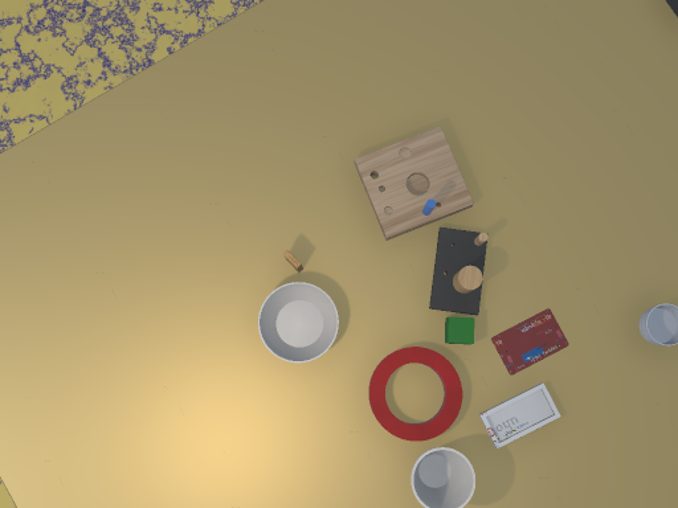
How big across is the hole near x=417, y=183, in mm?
30
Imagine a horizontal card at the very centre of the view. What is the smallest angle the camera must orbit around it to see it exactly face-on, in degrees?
8
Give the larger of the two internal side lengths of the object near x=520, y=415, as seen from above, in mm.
79
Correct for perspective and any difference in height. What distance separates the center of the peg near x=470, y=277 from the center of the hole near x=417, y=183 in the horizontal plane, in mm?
138
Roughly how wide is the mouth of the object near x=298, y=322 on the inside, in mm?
96
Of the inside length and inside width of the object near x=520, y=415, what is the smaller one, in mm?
36
